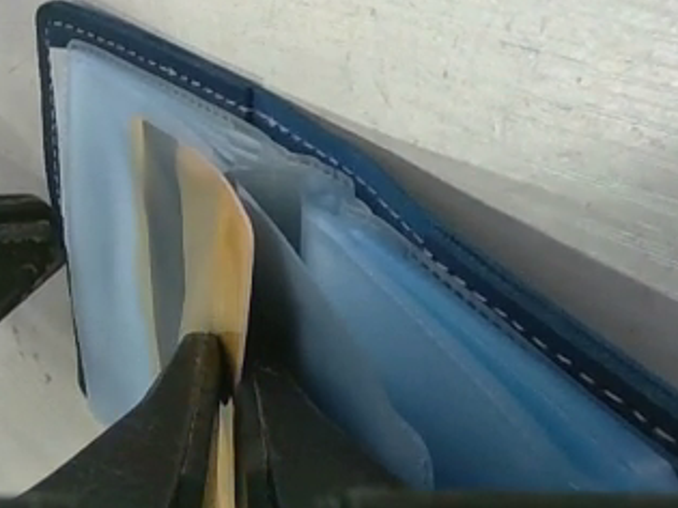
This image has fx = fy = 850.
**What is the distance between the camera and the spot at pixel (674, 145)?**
0.089 meters

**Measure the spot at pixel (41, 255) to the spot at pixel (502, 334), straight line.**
0.118 meters

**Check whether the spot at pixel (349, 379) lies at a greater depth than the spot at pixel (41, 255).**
No

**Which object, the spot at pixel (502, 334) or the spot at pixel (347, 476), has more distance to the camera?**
The spot at pixel (502, 334)

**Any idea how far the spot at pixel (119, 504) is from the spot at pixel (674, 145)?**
0.064 meters

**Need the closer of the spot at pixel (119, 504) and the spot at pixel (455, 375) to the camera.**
The spot at pixel (119, 504)

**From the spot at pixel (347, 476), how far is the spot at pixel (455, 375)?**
0.027 meters

